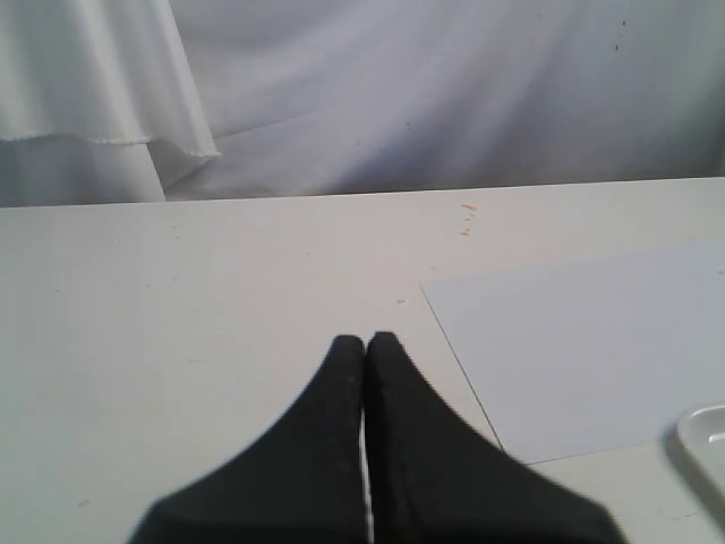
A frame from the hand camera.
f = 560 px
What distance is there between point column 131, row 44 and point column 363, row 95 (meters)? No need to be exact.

I get 0.32 m.

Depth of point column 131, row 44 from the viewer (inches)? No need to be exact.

The depth is 30 in.

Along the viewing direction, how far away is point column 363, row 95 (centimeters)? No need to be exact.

Estimated at 80 cm.

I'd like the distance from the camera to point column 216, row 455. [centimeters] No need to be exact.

Its depth is about 36 cm.

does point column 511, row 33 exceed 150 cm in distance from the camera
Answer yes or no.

No

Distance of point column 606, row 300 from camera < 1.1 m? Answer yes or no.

Yes

